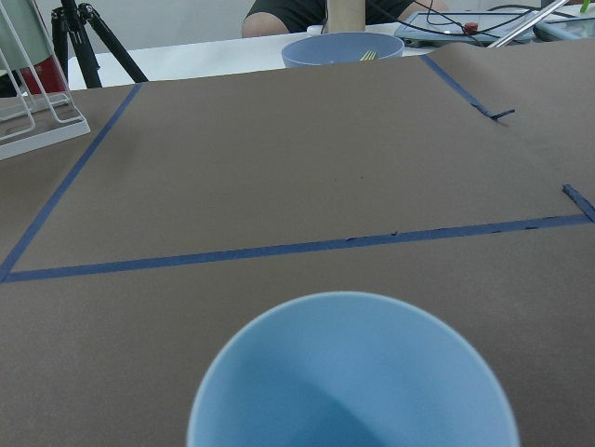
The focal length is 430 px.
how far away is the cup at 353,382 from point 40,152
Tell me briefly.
Looks like 0.435 m.

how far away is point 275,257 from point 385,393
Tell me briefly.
Looks like 0.145 m.

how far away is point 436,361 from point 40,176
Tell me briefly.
Looks like 0.400 m.

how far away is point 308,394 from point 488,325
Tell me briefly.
Looks like 0.122 m.

